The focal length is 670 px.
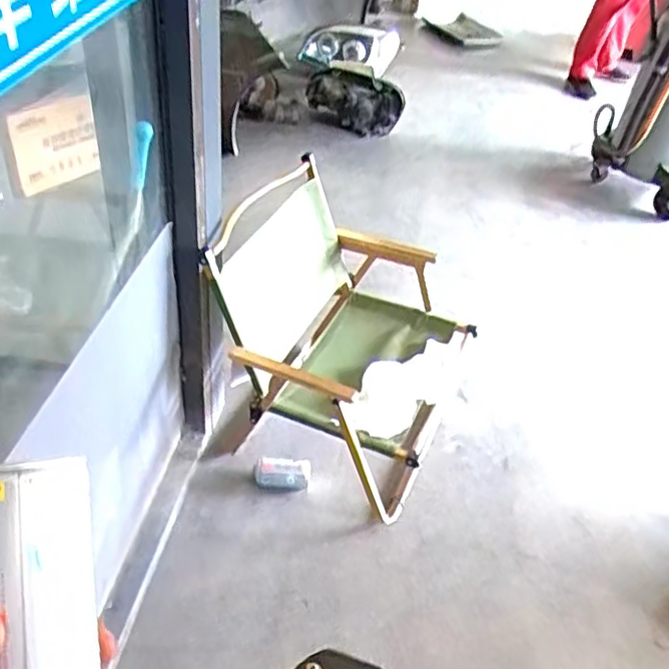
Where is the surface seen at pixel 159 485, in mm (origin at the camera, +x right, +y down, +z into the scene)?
(-410, 353, 1563)

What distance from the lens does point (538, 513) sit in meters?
1.661

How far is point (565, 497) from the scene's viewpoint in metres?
1.732

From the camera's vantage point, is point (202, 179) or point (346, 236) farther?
point (346, 236)

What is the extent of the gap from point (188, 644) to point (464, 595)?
0.602 meters

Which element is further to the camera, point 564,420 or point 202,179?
point 564,420

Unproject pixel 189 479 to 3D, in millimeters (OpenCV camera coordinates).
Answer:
(-351, 351, 1619)

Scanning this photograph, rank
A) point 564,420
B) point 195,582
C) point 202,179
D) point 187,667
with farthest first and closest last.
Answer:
point 564,420 → point 195,582 → point 187,667 → point 202,179

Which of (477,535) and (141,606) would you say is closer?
(141,606)

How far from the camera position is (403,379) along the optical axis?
5.341ft

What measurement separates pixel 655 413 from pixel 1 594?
210.1 centimetres

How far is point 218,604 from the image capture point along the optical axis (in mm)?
1435

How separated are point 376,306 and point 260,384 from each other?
449mm

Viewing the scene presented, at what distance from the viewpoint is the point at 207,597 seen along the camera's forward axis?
1.447 m

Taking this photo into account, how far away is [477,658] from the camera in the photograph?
4.552ft

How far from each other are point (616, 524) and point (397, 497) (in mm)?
592

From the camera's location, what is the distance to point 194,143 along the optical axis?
3.506 ft

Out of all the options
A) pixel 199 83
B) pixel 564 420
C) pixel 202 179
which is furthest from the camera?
pixel 564 420

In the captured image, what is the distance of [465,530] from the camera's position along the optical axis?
1.591 metres

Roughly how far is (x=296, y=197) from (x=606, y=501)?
3.724 feet

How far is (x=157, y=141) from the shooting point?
106.5cm

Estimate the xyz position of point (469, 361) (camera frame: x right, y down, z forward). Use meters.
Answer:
(0.351, 0.069, 1.738)

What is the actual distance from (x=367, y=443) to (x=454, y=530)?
38.1 cm
